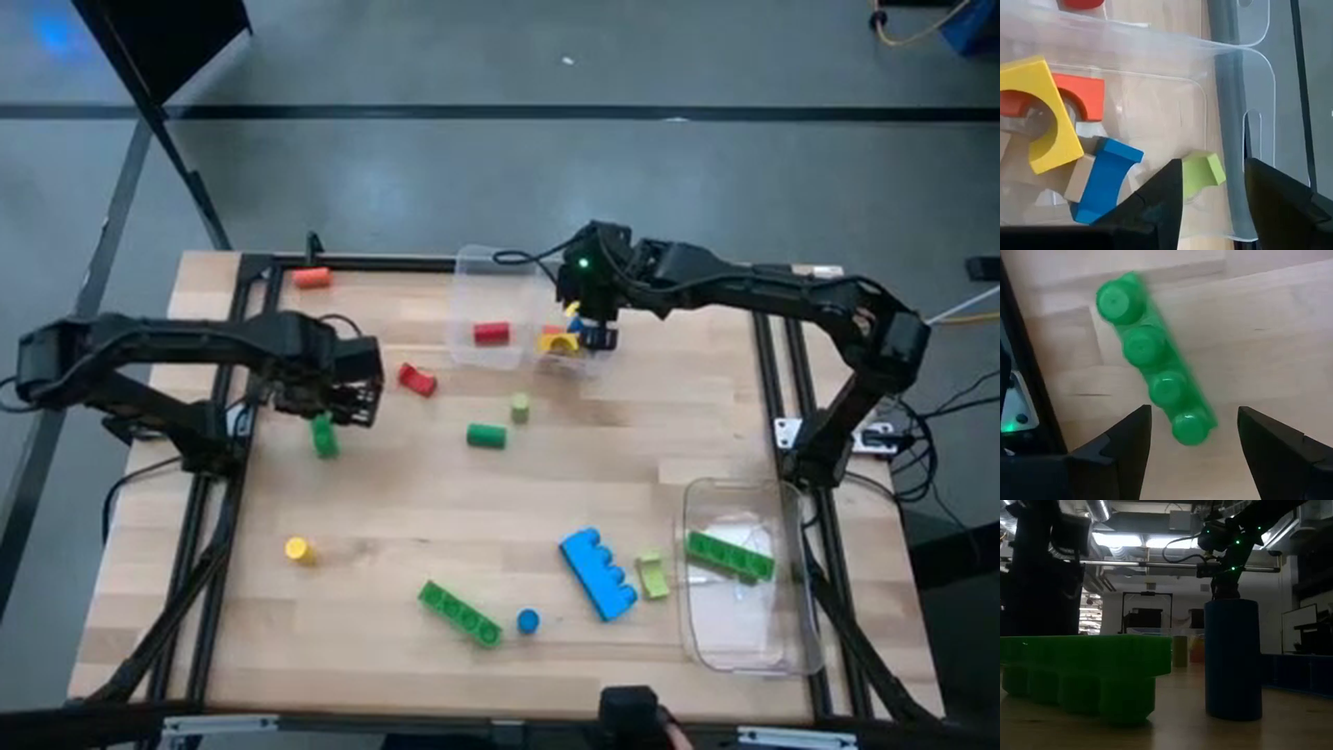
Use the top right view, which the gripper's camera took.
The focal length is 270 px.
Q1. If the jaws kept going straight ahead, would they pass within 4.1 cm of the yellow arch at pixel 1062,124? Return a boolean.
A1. False

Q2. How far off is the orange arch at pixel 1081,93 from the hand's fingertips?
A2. 11.6 cm

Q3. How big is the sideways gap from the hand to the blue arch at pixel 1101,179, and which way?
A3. Left by 7.2 cm

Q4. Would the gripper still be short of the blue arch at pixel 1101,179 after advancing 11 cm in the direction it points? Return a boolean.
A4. False

